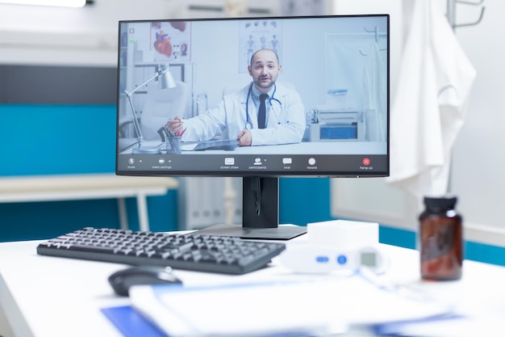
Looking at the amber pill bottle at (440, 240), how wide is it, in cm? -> Approximately 6.3 centimeters
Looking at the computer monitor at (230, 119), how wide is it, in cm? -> Approximately 54.1 centimeters
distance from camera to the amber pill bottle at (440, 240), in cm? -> Approximately 157.3 centimeters
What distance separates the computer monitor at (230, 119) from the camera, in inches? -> Approximately 84.8 inches
